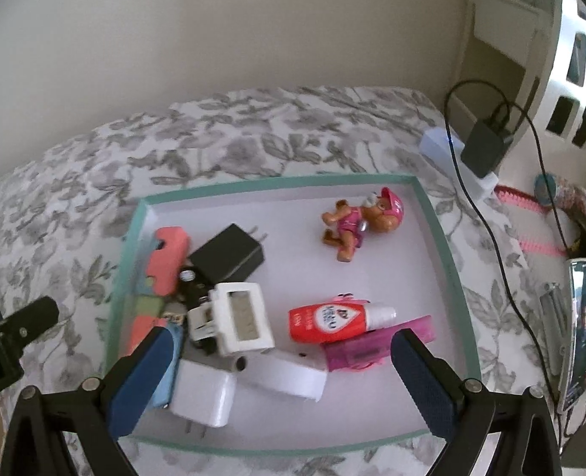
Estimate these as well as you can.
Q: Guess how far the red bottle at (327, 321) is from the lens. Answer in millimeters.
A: 163 mm
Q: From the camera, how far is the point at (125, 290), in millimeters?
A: 201 mm
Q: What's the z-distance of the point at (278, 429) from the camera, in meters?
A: 0.154 m
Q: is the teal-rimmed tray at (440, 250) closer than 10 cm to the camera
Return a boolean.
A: false
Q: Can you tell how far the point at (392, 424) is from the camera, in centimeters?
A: 15.1 cm
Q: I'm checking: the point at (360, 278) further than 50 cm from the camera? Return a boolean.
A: false
